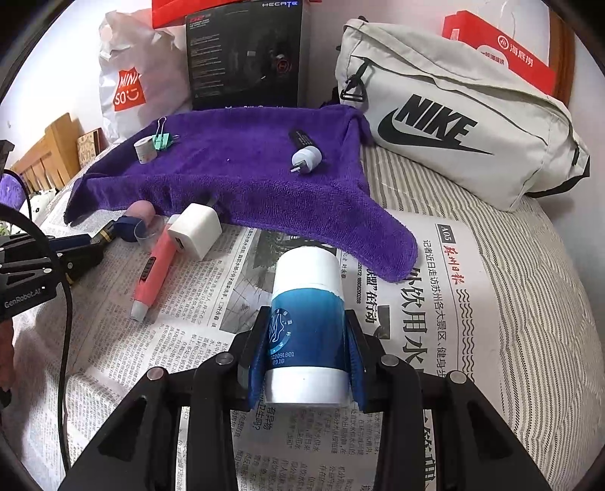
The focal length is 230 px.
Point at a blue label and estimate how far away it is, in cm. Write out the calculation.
Position in the image: (307, 317)
Edge pixels: (269, 328), (344, 329)
Size in the image = √((344 - 269)² + (329 - 328)²) = 75 px
Physical size ≈ 3.2 cm
Distance from the camera = focal length · physical size / size in the image = 230 · 3.2 / 75 = 9.8 cm
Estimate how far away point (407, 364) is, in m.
0.071
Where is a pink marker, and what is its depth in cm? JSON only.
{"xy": [154, 273], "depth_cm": 12.4}
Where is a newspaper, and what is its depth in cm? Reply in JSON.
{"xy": [425, 319], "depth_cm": 12.4}
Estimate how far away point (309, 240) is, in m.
0.164
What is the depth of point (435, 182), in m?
0.239
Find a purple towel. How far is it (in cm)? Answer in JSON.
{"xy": [231, 157], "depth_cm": 23.8}
